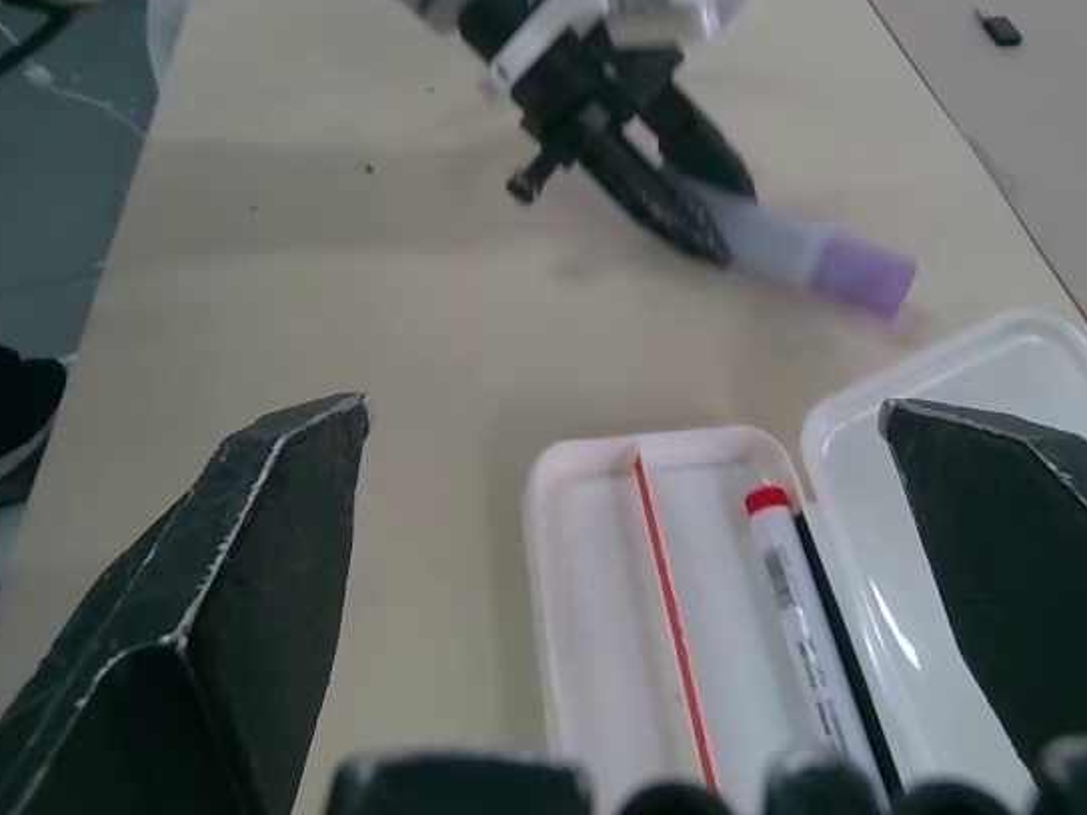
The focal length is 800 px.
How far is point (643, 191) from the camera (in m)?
0.295
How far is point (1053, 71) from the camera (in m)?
0.414
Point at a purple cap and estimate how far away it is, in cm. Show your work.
Location: (861, 275)
Endpoints: (817, 260), (908, 290)
Apparent size = √((908 - 817)² + (290 - 260)²) = 96 px
Physical size ≈ 3.5 cm
Distance from the camera = focal length · physical size / apparent size = 800 · 3.5 / 96 = 29.2 cm
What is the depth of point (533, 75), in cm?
27.7
